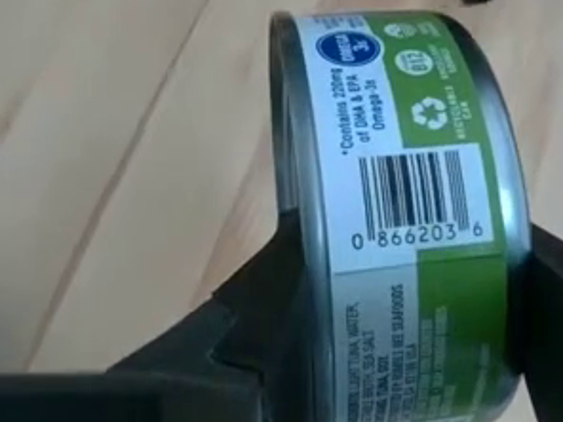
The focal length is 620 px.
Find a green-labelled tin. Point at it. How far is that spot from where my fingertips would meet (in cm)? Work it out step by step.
Where the fingertips would meet: pixel (418, 247), depth ≈ 10.9 cm
Green-labelled tin: pixel (398, 172), depth ≈ 8.7 cm
Forward = object depth - fingertip depth = 8.7 - 10.9 = -2.2 cm
Right of the fingertips ≈ -0.5 cm
Down from the fingertips ≈ -1.4 cm
Total distance = sqrt(forward^2 + right^2 + down^2) = sqrt((-2.2)^2 + (-0.5)^2 + (-1.4)^2) = 2.7 cm
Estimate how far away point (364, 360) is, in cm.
8.7
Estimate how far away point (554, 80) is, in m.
0.317
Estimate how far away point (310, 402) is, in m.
0.087
